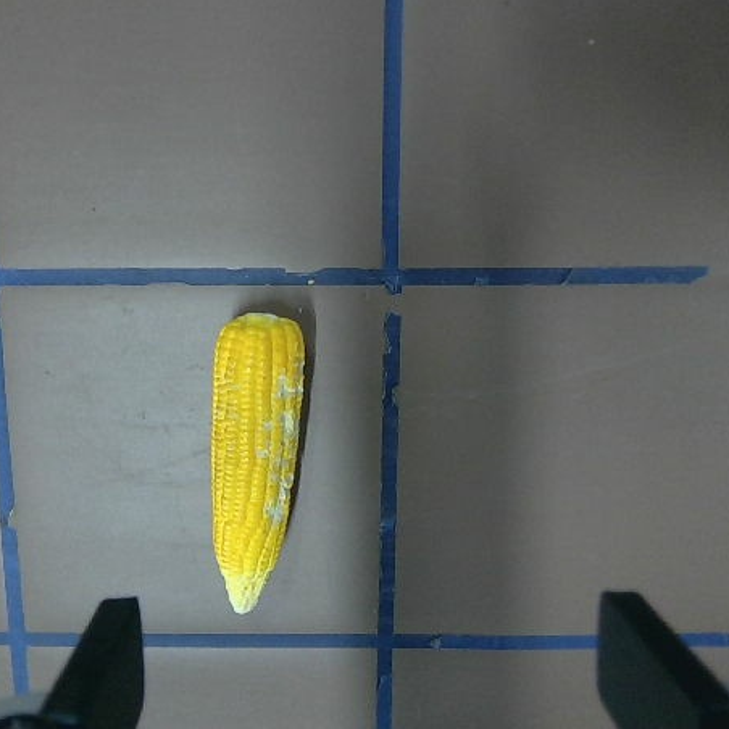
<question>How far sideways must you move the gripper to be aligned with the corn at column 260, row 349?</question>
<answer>3.7 cm to the left</answer>
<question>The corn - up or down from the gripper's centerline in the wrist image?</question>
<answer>up</answer>
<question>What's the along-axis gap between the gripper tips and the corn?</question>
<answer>25.0 cm</answer>
